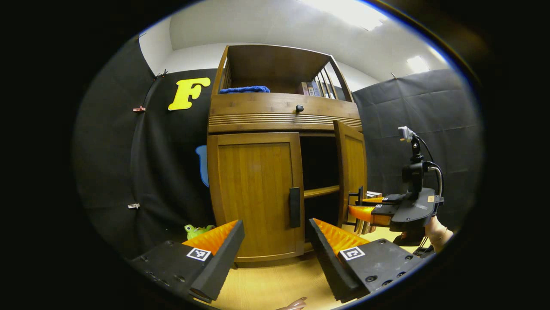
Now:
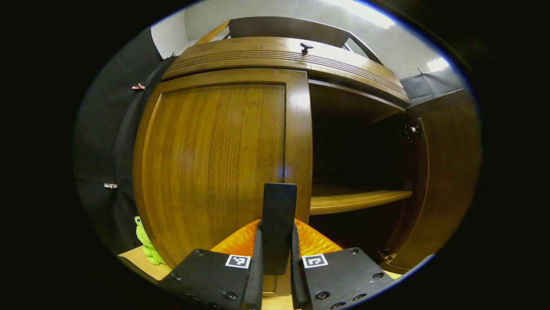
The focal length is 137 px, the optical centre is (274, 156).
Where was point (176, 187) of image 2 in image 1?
[246, 195]
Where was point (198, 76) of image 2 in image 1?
[242, 135]
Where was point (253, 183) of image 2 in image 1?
[282, 188]
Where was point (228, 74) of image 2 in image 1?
[260, 136]
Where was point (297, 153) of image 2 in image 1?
[298, 174]
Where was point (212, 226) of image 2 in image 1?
[266, 210]
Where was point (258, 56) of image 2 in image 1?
[272, 120]
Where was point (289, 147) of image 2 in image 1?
[294, 172]
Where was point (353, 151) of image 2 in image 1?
[328, 157]
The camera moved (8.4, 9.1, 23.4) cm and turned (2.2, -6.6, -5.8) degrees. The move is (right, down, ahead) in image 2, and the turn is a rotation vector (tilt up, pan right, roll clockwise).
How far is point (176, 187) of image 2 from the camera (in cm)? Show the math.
In image 1: (246, 195)
Lens distortion: too large to triangulate
Estimated depth ≈ 15.2 cm
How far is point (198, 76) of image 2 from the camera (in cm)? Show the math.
In image 1: (242, 135)
Lens distortion: too large to triangulate
Estimated depth ≈ 16.7 cm
